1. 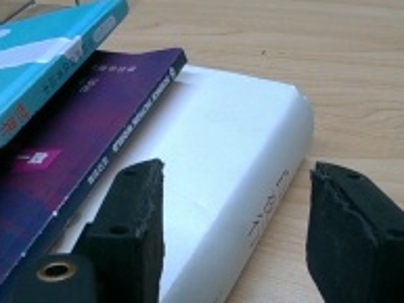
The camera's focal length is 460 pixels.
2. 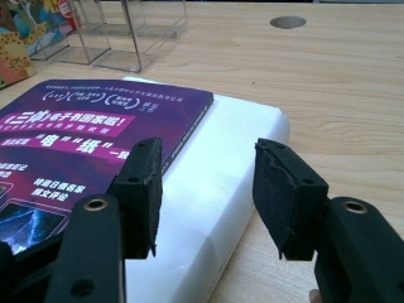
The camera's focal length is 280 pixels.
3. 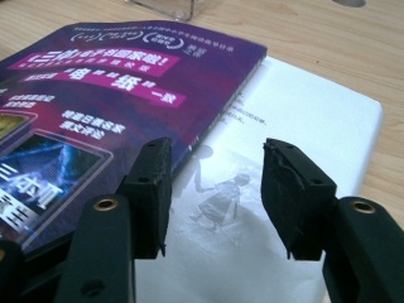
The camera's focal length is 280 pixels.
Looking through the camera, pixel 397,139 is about 209 mm away.
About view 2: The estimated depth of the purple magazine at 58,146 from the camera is 172 mm.
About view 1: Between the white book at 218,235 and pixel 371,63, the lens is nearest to the white book at 218,235.
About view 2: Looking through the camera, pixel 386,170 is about 196 mm away.
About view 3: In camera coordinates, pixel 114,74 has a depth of 156 mm.
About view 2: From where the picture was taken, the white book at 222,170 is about 156 mm away.
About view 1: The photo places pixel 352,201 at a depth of 85 mm.
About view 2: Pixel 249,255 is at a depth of 158 mm.
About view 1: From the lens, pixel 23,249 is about 130 mm away.
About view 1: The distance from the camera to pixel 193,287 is 138 mm.
